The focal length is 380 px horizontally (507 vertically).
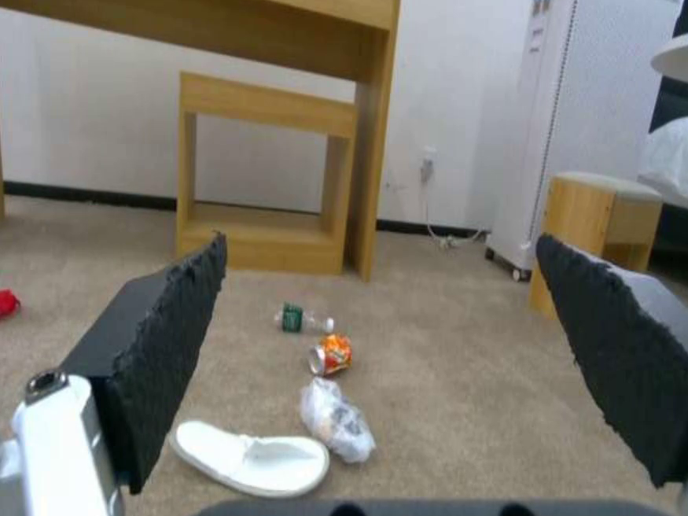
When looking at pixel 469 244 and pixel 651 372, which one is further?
pixel 469 244

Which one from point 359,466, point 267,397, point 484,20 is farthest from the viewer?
point 484,20

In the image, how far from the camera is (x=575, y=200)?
1.33 meters

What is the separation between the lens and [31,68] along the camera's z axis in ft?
5.27

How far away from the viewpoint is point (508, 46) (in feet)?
6.82

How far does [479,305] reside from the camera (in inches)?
55.88

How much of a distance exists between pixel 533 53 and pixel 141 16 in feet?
5.35

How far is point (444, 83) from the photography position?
2040mm

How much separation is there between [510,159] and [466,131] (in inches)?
15.16

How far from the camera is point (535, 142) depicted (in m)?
1.65

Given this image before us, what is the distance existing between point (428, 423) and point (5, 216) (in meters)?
1.63

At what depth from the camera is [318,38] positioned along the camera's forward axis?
4.949 ft

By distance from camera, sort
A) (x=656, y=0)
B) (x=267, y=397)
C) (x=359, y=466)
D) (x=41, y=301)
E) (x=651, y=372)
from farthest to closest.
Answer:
1. (x=656, y=0)
2. (x=41, y=301)
3. (x=267, y=397)
4. (x=359, y=466)
5. (x=651, y=372)

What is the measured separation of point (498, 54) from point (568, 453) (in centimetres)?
176.5

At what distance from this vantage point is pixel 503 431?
836 mm

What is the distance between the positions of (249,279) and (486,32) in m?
1.65

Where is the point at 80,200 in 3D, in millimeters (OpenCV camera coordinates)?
(-1188, -194, 1728)

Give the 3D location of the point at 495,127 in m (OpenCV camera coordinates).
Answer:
(0.880, -0.567, 2.160)

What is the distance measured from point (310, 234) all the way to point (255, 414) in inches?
31.40

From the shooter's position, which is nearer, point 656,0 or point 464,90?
point 656,0

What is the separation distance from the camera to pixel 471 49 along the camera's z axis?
203.4cm

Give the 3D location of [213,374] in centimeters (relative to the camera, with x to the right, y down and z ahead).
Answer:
(-28.8, 19.3, 84.8)

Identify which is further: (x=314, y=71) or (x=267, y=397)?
(x=314, y=71)
